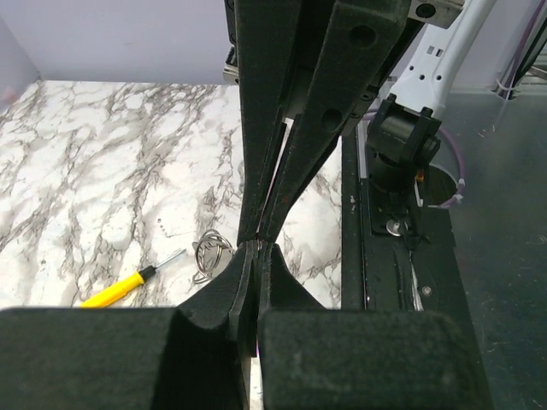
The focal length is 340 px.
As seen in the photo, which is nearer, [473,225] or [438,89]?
[438,89]

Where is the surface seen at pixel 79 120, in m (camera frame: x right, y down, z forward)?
(-0.401, -0.181, 0.674)

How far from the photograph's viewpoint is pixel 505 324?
395 mm

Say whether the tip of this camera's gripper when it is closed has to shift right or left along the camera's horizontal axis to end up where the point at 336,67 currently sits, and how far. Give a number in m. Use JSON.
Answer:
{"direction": "right", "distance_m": 0.026}

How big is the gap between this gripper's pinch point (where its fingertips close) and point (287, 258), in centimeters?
31.7

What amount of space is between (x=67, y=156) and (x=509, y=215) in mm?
745

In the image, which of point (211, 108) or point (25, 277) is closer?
point (25, 277)

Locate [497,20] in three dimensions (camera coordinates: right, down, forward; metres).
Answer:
(0.399, -0.342, 0.600)

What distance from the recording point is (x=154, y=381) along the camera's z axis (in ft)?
0.099

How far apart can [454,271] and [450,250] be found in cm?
3.2

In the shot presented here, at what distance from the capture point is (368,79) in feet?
0.356

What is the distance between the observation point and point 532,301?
40.9cm

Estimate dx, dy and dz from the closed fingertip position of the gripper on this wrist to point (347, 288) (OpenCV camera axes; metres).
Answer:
(0.099, 0.083, 0.284)

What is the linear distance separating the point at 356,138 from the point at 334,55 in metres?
0.527

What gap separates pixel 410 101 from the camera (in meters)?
0.404

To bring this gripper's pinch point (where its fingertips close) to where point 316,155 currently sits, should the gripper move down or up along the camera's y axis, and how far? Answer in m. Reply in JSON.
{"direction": "up", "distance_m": 0.040}

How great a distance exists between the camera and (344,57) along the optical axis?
0.344 feet

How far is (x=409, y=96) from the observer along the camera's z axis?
1.325ft

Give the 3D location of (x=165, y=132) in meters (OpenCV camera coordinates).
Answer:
(-0.212, -0.146, 0.637)

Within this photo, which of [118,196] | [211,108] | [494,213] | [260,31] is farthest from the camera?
[211,108]

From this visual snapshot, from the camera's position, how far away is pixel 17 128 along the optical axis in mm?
664

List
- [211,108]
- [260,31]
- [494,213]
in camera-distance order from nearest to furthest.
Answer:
1. [260,31]
2. [494,213]
3. [211,108]

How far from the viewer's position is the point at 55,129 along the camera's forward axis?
657mm

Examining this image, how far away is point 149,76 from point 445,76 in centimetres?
64.0

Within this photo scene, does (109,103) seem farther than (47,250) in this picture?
Yes

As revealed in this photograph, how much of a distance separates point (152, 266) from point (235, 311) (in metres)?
0.405

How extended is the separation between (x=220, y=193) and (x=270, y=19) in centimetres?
44.7
